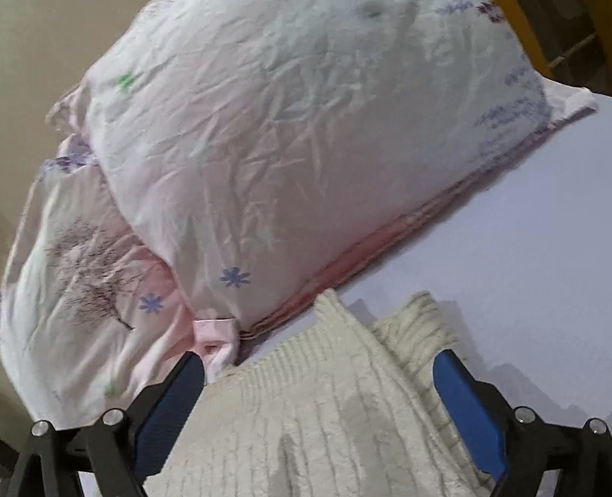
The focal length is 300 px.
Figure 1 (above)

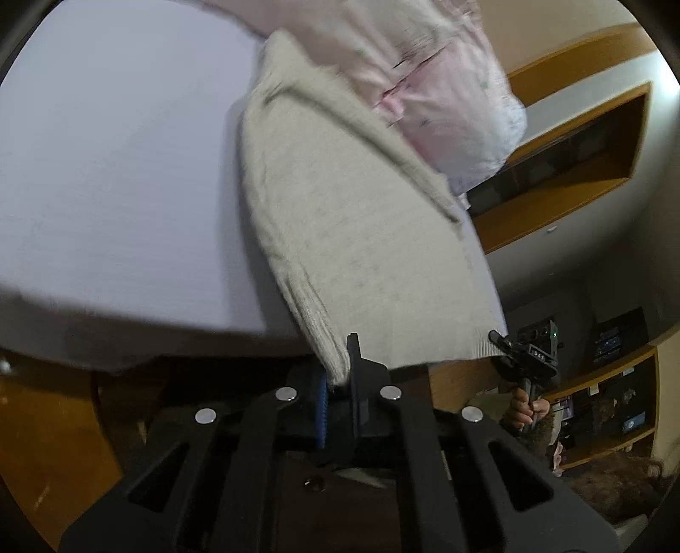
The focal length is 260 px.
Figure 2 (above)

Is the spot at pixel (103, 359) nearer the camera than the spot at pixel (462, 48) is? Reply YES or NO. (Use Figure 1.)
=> NO
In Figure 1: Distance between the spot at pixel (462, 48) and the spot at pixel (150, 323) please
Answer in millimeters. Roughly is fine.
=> ~329 mm
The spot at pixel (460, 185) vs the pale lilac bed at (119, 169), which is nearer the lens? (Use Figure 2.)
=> The pale lilac bed at (119, 169)
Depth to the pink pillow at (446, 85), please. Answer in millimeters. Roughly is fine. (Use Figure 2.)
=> ~388 mm
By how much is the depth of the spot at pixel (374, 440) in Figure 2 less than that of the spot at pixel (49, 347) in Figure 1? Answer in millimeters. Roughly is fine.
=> 177 mm
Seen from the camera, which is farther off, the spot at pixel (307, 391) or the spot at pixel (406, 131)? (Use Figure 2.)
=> The spot at pixel (406, 131)
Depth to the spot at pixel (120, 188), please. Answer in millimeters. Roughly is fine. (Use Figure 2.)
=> ~106 mm
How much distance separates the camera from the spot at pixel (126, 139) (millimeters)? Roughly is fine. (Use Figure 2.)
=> ~113 mm
